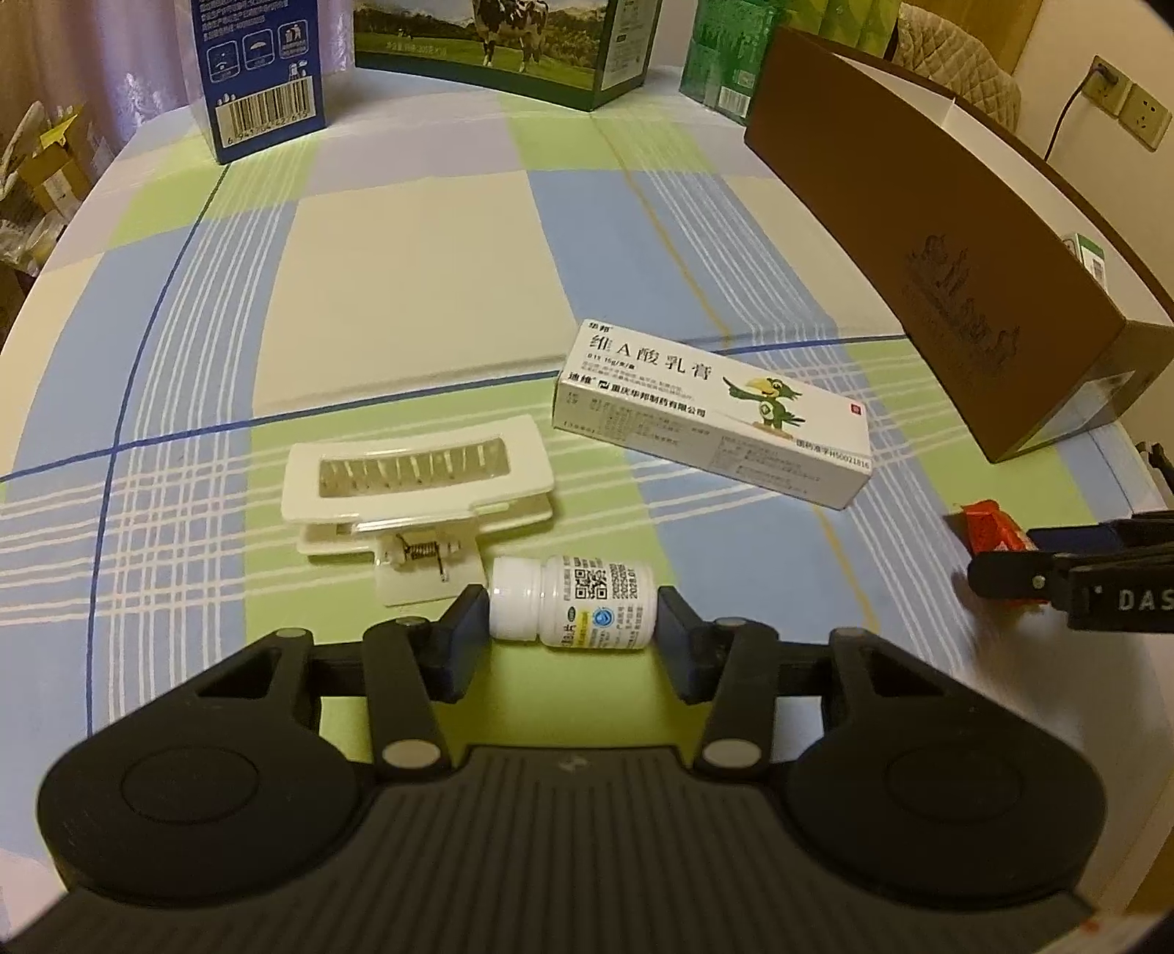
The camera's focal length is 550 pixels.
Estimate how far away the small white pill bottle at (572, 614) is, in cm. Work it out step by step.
True span ≈ 2.6 cm
Opposite edges: (571, 647), (574, 556)
Apparent span = √((574 − 571)² + (647 − 556)²) = 91 px
Distance = focal length × true span / apparent span = 550 × 2.6 / 91 = 15.7 cm
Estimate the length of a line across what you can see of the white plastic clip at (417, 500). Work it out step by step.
True span ≈ 5.2 cm
Opposite edges: (410, 436), (430, 599)
Apparent span = √((430 − 410)² + (599 − 436)²) = 164 px
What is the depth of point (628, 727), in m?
0.155
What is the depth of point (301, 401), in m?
0.204
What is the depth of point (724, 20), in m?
0.360
